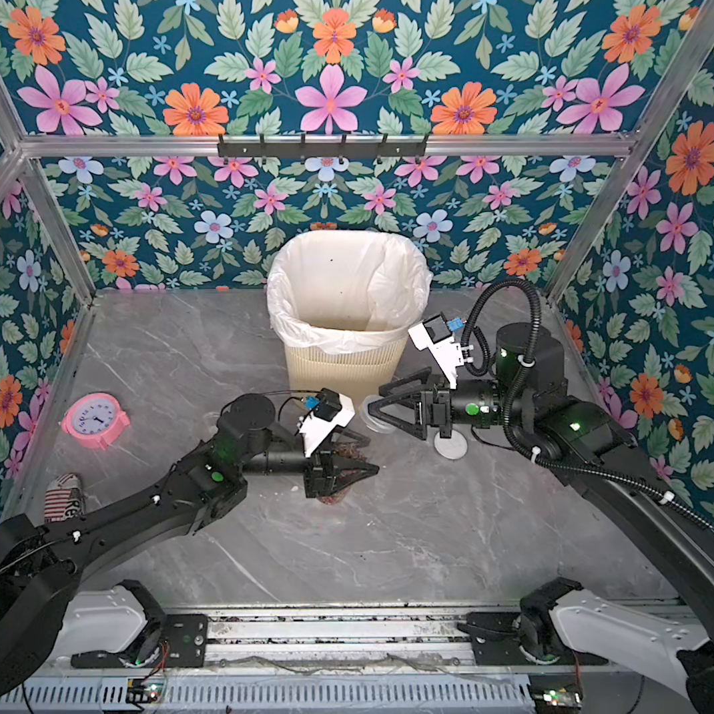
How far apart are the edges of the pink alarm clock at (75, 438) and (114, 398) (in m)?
0.10
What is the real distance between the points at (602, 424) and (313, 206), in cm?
73.3
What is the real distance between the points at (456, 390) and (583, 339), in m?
0.74
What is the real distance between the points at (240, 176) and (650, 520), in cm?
87.9
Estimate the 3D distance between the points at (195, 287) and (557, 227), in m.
0.87
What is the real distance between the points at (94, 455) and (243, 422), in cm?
50.5
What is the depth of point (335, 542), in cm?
85.6
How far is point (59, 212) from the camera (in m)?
1.08
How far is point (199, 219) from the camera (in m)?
1.10
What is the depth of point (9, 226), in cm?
95.6
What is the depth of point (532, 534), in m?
0.86
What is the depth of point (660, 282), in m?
0.92
